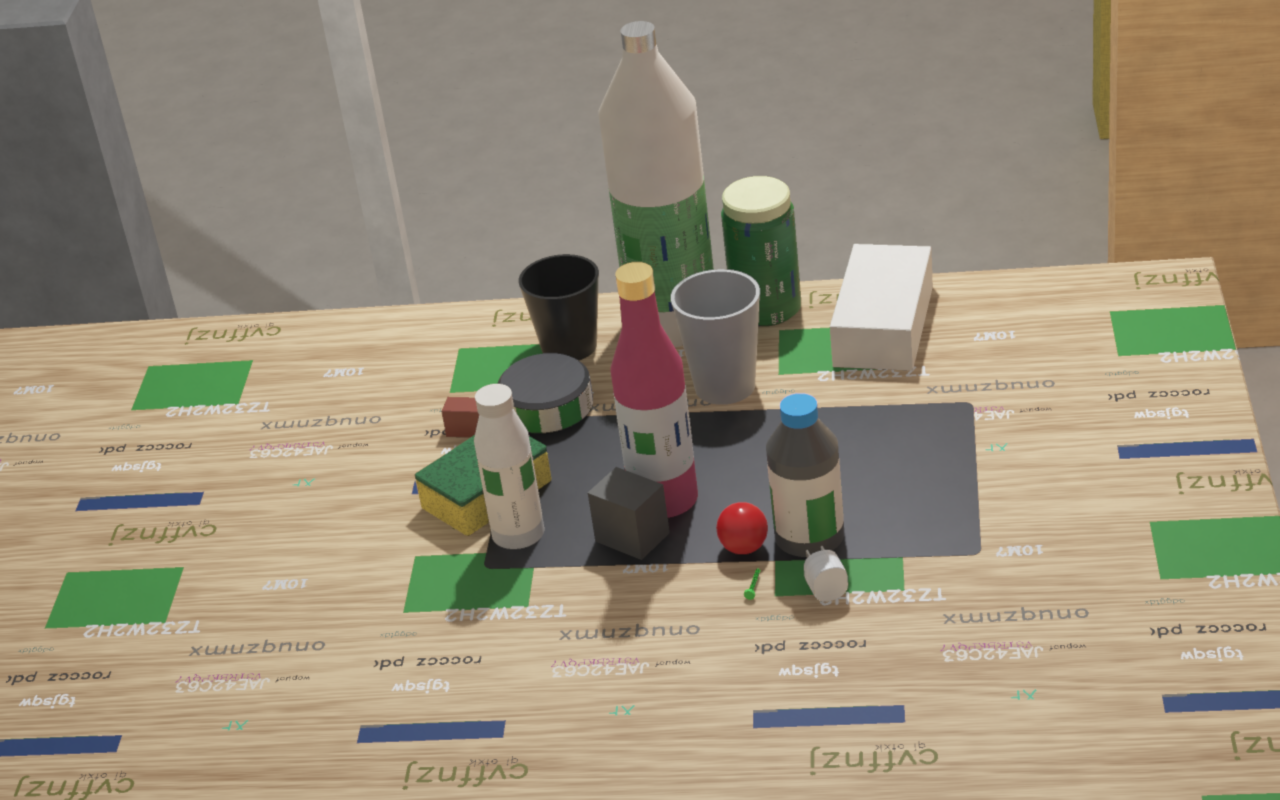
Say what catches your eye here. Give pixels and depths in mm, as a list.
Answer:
- bottle [804, 479]: 1843 mm
- can [549, 392]: 2059 mm

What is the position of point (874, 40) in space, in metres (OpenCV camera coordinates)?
(0.446, -0.684, 4.360)

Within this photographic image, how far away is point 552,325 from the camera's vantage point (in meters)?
2.124

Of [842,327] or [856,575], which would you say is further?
[842,327]

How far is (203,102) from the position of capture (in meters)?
4.456

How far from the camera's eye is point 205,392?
218.2cm

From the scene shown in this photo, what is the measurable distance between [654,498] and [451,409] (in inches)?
10.06

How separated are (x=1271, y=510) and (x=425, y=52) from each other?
9.570 feet

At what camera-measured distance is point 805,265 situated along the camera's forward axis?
375.7 centimetres

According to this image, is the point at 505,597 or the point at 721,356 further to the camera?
the point at 721,356

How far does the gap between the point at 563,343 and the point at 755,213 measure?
0.218 m

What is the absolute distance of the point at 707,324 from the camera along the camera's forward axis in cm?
201.1

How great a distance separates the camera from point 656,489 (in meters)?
1.900

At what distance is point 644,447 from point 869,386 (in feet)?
0.876

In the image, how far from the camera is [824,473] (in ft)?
6.054

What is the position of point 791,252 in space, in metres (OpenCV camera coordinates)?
(0.141, -0.137, 2.130)

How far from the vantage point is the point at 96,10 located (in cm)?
484.9

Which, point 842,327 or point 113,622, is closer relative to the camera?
point 113,622
